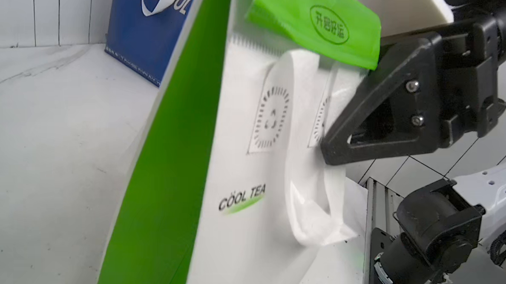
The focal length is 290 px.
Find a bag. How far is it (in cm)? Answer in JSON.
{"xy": [230, 213], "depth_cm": 12.3}
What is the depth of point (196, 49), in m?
0.112
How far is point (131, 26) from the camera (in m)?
0.602
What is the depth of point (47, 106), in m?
0.412
